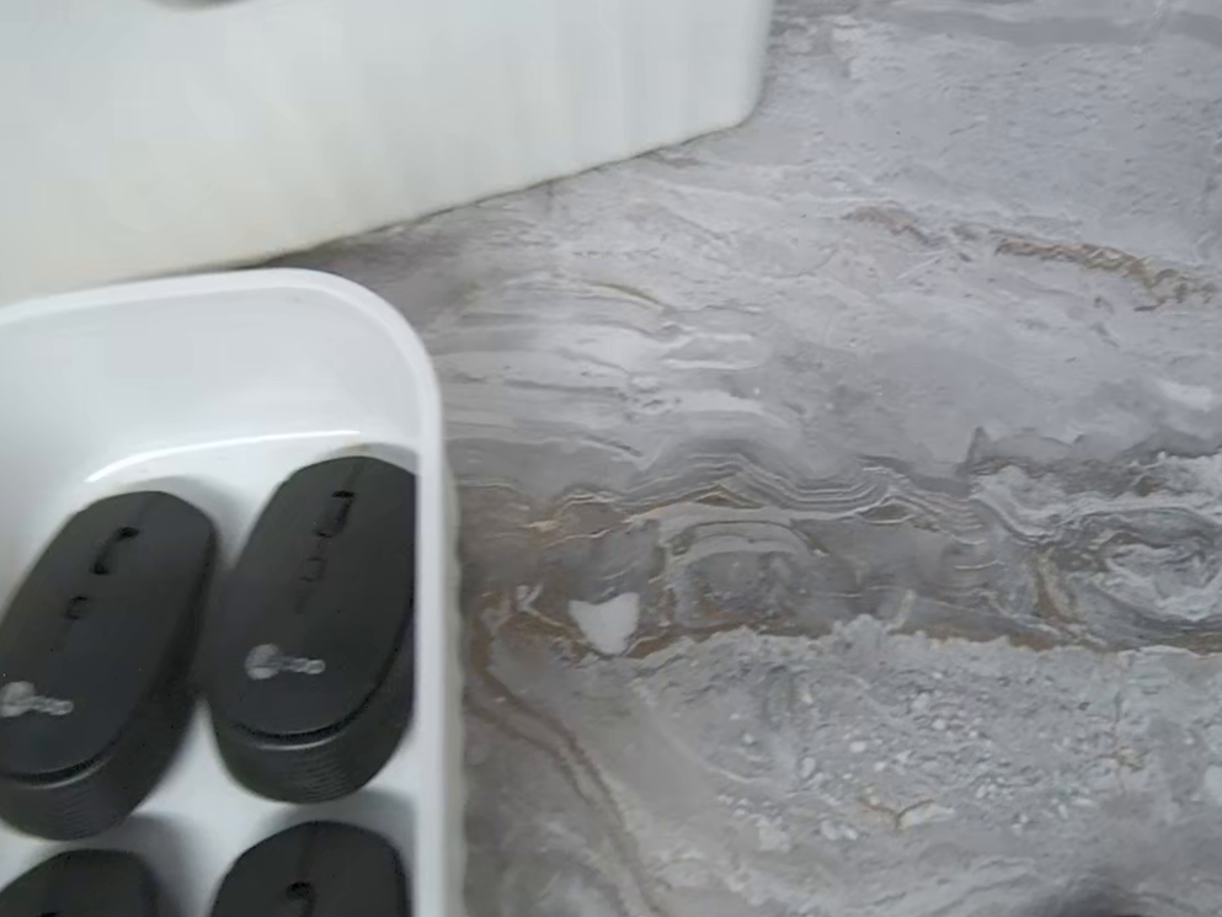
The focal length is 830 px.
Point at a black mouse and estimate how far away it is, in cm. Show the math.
Position in the image: (310, 628)
Endpoints: (304, 802), (310, 466)
Size in the image = sqrt((310 - 304)^2 + (802 - 466)^2) = 336 px
Real size ≈ 9.4 cm
Depth = focal length * real size / size in the image = 830 * 9.4 / 336 = 23.2 cm
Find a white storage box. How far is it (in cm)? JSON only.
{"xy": [15, 129], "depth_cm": 22.9}
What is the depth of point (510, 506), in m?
0.272
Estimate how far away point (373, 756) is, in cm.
22.8
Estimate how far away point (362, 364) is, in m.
0.249
